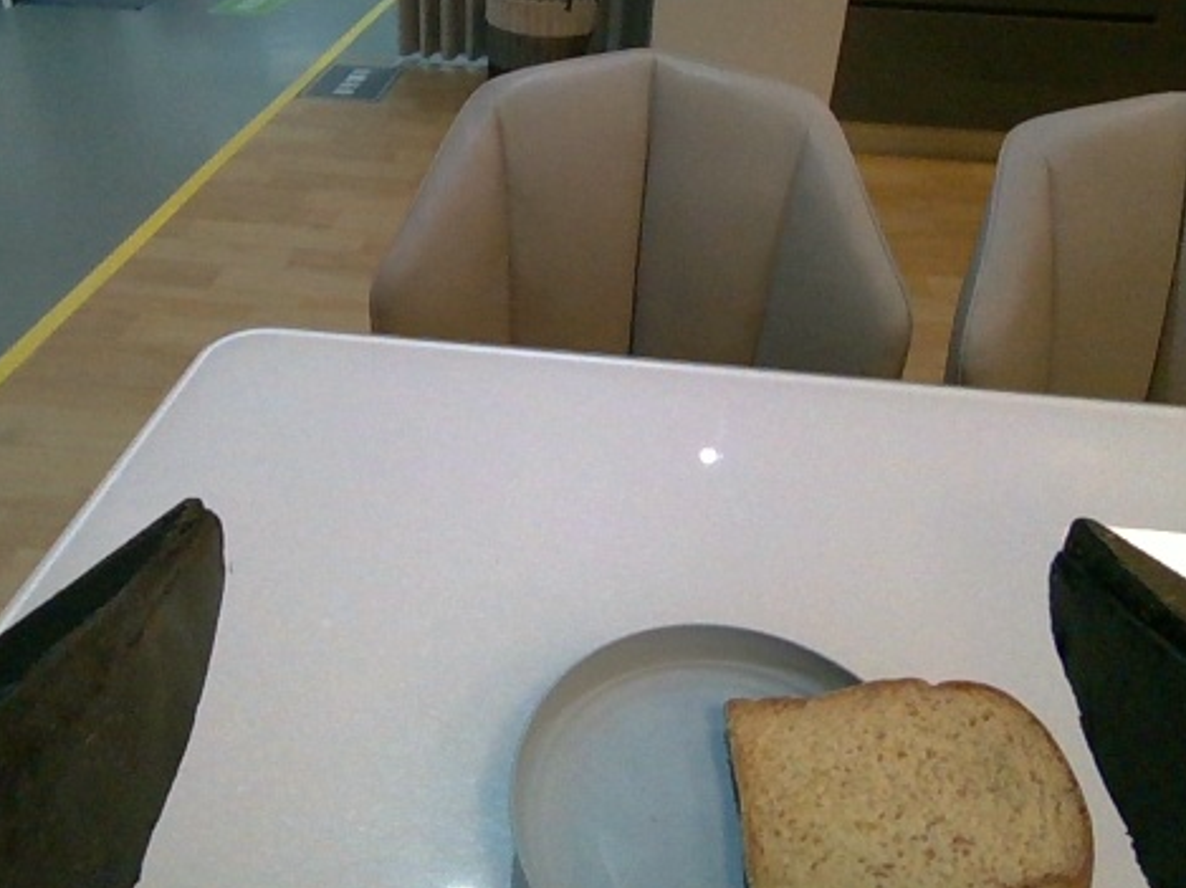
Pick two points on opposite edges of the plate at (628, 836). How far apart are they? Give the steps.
Real size ~ 10.0 cm
Edge pixels: (531, 718), (734, 811)
Apparent size = sqrt((734 - 531)**2 + (811 - 718)**2) = 223 px
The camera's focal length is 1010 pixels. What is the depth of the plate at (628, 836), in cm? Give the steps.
Depth = focal length * real size / apparent size = 1010 * 10.0 / 223 = 45.3 cm
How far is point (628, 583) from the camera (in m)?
0.598
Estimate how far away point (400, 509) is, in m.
0.658
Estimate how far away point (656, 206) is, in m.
0.929
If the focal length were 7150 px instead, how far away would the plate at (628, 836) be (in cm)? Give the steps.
Depth = focal length * real size / apparent size = 7150 * 10.0 / 223 = 320.6 cm
